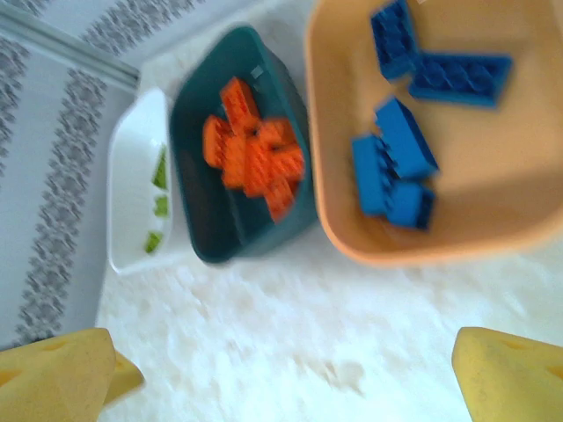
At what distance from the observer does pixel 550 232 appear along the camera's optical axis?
168 millimetres

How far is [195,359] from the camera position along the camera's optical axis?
0.429 m

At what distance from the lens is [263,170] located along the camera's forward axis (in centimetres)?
37.9

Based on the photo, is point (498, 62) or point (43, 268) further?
point (43, 268)

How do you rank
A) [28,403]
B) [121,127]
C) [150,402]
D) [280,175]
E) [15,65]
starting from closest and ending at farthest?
[28,403] → [280,175] → [150,402] → [121,127] → [15,65]

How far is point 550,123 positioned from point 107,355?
273 millimetres

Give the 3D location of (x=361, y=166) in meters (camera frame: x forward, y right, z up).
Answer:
(0.279, 0.065, 0.039)

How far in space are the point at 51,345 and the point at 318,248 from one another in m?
0.271

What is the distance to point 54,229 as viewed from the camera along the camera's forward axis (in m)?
0.637

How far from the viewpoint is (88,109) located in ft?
2.213

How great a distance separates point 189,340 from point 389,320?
273 millimetres

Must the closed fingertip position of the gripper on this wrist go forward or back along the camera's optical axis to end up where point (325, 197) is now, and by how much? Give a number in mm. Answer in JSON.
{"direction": "forward", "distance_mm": 168}

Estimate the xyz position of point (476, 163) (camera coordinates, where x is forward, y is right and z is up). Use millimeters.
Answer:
(250, 142, 37)

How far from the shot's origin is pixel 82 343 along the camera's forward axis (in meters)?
0.080

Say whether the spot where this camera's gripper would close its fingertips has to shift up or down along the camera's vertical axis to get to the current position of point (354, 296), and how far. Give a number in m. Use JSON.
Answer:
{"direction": "down", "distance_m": 0.036}

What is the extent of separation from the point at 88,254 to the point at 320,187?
0.595m

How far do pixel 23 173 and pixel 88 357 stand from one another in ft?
2.185

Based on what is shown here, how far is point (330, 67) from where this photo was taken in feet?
1.020

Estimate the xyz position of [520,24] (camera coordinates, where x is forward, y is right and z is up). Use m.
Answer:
(0.240, 0.167, 0.134)

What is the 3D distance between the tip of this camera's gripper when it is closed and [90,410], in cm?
5.0

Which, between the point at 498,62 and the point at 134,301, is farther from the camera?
the point at 134,301

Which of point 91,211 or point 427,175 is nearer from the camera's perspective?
point 427,175

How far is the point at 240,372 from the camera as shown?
0.377 m

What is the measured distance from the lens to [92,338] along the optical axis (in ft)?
0.276

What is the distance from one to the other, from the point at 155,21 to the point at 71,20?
0.152m

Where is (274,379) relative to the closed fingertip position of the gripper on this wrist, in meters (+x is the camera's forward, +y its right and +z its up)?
(0.251, -0.007, -0.129)

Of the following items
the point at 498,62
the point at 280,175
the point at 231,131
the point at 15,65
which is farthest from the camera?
the point at 15,65
